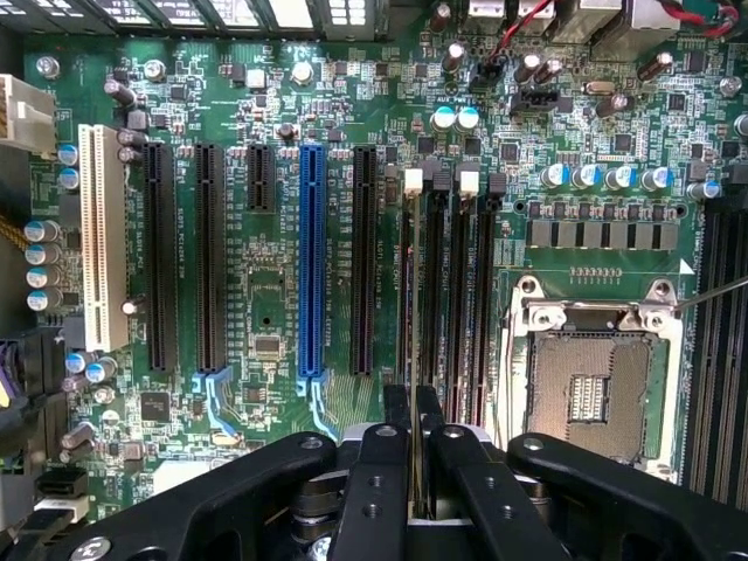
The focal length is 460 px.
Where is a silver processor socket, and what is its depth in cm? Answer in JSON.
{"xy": [589, 393], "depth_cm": 19.2}
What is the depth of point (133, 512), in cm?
8.0
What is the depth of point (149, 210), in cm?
17.8
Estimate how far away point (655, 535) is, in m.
0.08
